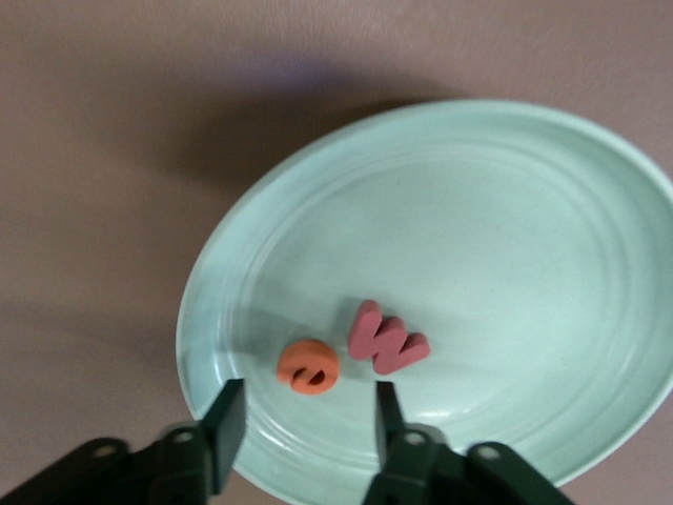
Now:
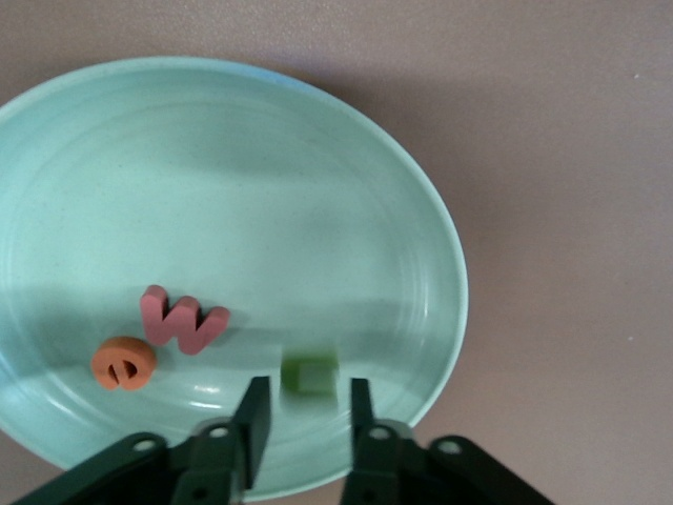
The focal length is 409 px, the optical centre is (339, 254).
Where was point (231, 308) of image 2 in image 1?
[431, 338]
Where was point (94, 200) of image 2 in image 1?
[358, 208]
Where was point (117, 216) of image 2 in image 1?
[371, 228]
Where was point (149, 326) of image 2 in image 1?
[358, 340]
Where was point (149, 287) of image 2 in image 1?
[367, 302]
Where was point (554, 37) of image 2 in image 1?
out of view
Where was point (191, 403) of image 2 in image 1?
[348, 417]
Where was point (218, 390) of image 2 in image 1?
hidden
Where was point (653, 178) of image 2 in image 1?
out of view
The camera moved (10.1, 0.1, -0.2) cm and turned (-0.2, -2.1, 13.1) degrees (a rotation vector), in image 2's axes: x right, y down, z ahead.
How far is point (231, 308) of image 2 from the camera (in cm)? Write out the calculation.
In image 1: (431, 338)
Lens distortion: small
Corrected for the turn = (431, 338) rotated by (0.2, 2.1, -13.1) degrees = (463, 312)
Parallax in x = 463 − 231 = 232 px
Pixels from centre = 463 − 339 = 124 px
Depth = (focal length × move right − pixels from centre × move ahead) / parallax = (409 × 10.1 − 124 × (-0.2)) / 232 = (4130.9 − (-24.8)) / 232 = 4155.7 / 232 = 17.9 cm
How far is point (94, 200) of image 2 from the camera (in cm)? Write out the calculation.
In image 1: (358, 208)
Lens distortion: small
Corrected for the turn = (358, 208) rotated by (0.2, 2.1, -13.1) degrees = (362, 202)
Parallax in x = 362 − 94 = 268 px
Pixels from centre = 362 − 339 = 23 px
Depth = (focal length × move right − pixels from centre × move ahead) / parallax = (409 × 10.1 − 23 × (-0.2)) / 268 = (4130.9 − (-4.6)) / 268 = 4135.5 / 268 = 15.4 cm
